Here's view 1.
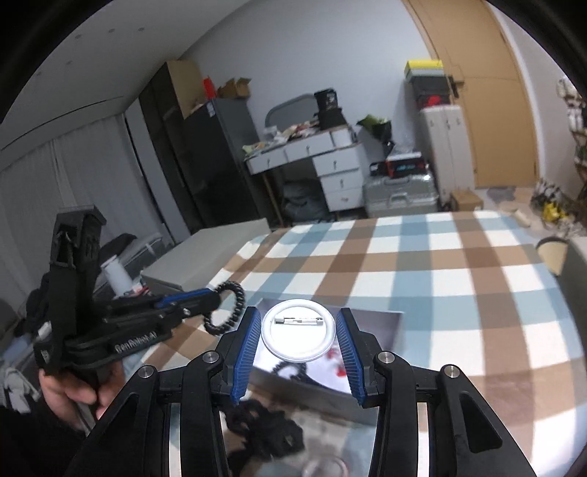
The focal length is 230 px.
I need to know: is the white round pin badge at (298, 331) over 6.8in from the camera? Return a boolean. False
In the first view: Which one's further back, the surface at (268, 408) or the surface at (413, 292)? surface at (413, 292)
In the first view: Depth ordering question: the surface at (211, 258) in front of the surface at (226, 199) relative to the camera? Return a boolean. True
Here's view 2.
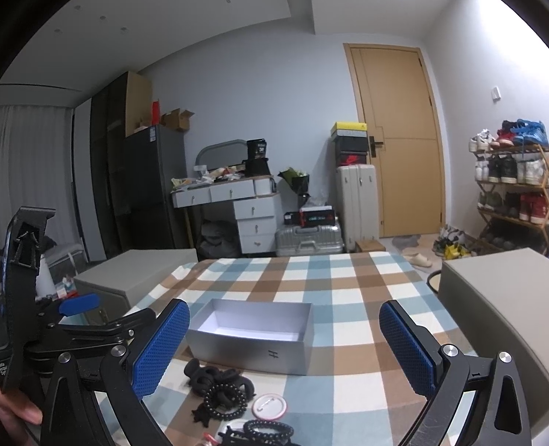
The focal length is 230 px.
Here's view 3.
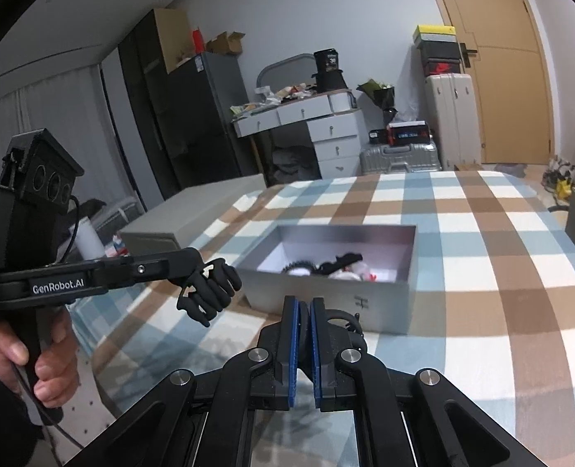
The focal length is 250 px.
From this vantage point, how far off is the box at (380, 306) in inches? 7.8
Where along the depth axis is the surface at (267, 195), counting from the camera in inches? 26.9
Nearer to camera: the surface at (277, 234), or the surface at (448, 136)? surface at (277, 234)
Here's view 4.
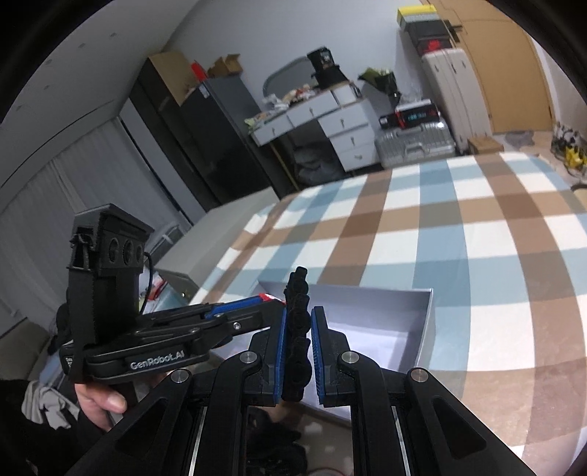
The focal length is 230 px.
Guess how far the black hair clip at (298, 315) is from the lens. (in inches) 4.4
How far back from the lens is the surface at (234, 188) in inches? 89.0
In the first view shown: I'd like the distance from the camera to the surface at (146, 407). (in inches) 1.9
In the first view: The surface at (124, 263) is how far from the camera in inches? 52.5
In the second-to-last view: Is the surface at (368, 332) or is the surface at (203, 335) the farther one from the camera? surface at (203, 335)
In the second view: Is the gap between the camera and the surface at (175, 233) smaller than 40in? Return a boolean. False
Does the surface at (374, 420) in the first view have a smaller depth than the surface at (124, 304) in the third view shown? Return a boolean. True
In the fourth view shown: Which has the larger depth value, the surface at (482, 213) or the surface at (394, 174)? surface at (394, 174)
